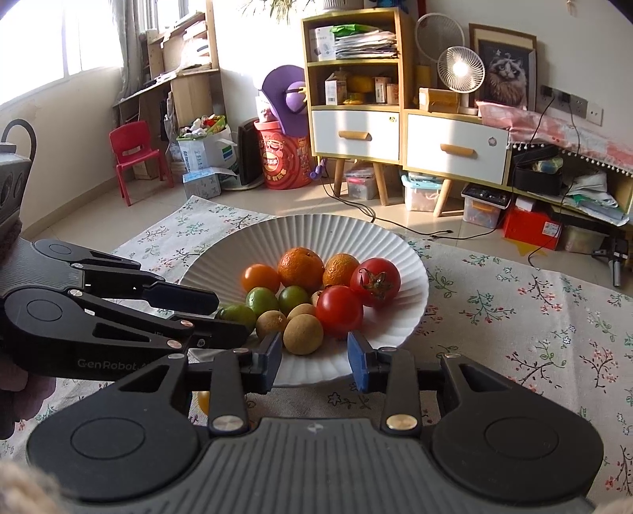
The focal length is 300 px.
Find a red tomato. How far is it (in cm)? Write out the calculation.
Position in the image: (374, 280)
Edges: (362, 262), (390, 300)
Size in pixels = √((390 - 362)² + (300 - 262)²) = 47 px
Real size ≈ 3.5 cm
Depth = focal length × real size / size in pixels = 300 × 3.5 / 47 = 22.3 cm
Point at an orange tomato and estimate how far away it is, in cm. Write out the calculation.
Position in the image: (258, 275)
Edges: (241, 277), (279, 279)
Size in pixels = √((279 - 241)² + (279 - 277)²) = 38 px
Real size ≈ 3.5 cm
Depth = focal length × real size / size in pixels = 300 × 3.5 / 38 = 27.6 cm
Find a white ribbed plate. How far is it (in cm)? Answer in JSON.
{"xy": [328, 234], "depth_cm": 30.5}
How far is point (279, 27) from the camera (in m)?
1.10
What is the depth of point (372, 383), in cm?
9.2
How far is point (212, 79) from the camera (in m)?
1.49
